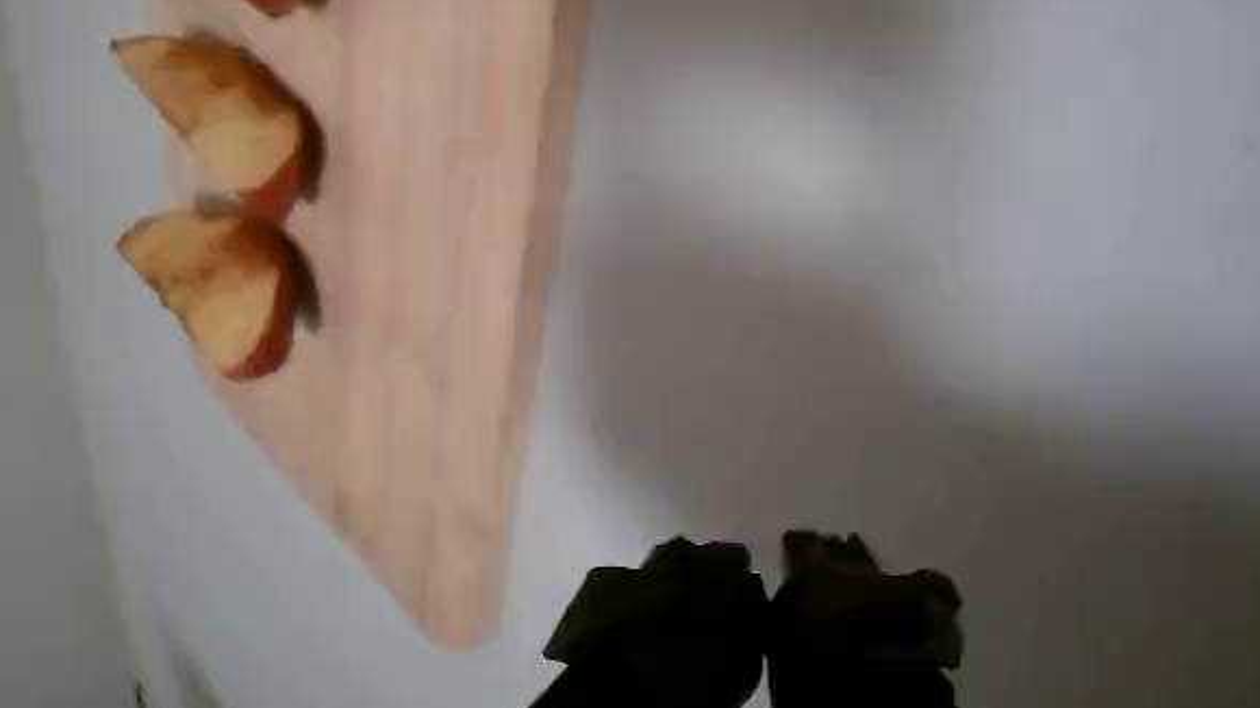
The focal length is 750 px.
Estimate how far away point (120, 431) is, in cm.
32.6
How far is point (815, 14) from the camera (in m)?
0.083
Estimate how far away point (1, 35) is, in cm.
26.7
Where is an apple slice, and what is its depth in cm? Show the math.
Position in the image: (218, 268)
Edge pixels: (175, 212), (288, 352)
Size in the image = √((288 - 175)² + (352 - 212)²) = 180 px
Physical size ≈ 3.8 cm
Depth = focal length × physical size / size in the image = 750 × 3.8 / 180 = 15.8 cm
